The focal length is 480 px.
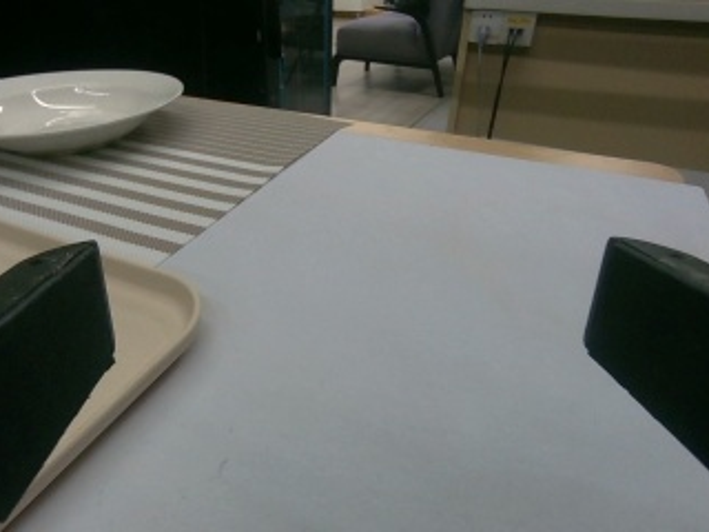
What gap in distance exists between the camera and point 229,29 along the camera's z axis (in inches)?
56.41

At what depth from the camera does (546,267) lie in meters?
0.269

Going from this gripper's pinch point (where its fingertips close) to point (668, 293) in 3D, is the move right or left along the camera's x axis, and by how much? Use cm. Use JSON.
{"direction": "right", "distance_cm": 4.6}

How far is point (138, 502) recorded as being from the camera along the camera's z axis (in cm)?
14.6

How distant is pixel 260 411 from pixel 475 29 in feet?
4.870

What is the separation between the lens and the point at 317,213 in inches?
12.29

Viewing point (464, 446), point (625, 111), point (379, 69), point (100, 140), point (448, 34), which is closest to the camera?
point (464, 446)

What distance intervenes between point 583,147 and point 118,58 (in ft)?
4.324

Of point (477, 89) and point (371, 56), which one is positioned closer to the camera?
point (477, 89)

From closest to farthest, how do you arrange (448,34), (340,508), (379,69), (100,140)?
1. (340,508)
2. (100,140)
3. (448,34)
4. (379,69)

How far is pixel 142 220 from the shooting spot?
11.64 inches

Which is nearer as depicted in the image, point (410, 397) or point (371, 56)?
point (410, 397)

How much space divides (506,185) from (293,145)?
0.589ft

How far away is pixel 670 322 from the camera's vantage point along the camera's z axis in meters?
0.073

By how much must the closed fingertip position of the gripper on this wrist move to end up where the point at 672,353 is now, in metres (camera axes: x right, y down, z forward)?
(0.046, 0.006, -0.040)

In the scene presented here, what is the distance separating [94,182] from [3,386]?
328mm

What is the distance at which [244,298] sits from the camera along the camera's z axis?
23.5 centimetres

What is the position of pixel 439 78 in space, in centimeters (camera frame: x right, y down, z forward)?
(57.4, -127.8, 333.8)

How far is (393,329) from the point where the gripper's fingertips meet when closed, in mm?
112

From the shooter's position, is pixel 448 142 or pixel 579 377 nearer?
pixel 579 377

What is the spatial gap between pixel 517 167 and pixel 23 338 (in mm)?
381

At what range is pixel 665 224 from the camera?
0.314 m

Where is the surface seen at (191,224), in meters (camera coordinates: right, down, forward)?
(-0.102, -0.026, 0.294)

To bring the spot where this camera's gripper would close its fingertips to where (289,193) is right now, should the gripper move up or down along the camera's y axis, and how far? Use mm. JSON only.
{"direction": "up", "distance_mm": 57}

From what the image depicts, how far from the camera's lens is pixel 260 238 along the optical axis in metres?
0.284

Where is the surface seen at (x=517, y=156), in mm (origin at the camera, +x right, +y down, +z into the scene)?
(149, -102, 459)

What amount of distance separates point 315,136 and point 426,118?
2631mm
